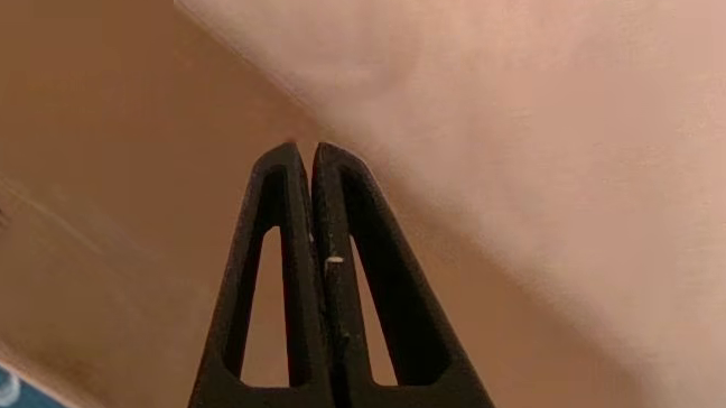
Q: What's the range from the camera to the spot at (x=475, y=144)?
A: Approximately 272 millimeters.
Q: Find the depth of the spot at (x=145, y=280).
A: Approximately 171 millimeters.
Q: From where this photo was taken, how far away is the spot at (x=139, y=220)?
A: Approximately 178 millimeters.
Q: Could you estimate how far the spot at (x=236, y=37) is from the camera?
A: Approximately 251 millimeters.
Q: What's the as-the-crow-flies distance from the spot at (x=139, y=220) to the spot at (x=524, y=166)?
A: Approximately 151 millimeters.
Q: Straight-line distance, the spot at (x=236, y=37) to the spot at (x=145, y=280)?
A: Approximately 112 millimeters.
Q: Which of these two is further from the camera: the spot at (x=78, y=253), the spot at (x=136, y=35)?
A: The spot at (x=136, y=35).
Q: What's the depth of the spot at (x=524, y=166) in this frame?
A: Approximately 276 millimeters.
